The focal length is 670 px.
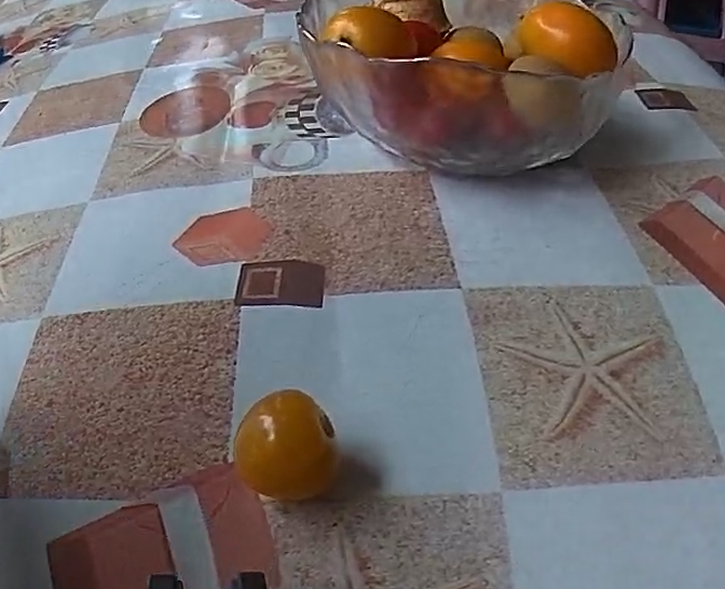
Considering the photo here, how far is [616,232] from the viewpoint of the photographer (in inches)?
8.37

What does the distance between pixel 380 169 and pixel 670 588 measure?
0.171 m

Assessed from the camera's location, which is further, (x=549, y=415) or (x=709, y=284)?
(x=709, y=284)

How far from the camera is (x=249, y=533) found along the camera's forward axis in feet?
0.448

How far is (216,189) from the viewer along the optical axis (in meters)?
0.237

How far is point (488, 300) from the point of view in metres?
0.189

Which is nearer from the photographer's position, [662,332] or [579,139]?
[662,332]

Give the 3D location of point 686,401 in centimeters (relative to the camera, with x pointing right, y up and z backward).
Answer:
(8.8, -2.3, -16.1)

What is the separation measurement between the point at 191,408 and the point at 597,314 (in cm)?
11.6

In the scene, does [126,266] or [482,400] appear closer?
[482,400]

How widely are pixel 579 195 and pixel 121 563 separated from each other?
0.190m

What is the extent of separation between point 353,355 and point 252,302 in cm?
3.5

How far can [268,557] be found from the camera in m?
0.132

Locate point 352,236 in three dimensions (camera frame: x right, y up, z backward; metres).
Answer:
(-0.003, 0.018, -0.213)

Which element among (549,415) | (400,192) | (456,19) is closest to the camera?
(549,415)

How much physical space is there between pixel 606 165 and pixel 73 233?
20.0 cm

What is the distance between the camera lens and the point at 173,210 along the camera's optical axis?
22.8 cm

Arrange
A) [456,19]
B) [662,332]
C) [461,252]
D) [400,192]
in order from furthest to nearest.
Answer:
[456,19] > [400,192] > [461,252] > [662,332]

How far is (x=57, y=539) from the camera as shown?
0.133 meters

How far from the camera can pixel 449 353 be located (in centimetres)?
17.4

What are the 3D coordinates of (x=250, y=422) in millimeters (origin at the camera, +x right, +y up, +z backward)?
(-23, -27, -135)

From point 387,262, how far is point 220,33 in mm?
235

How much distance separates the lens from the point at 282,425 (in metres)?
0.132
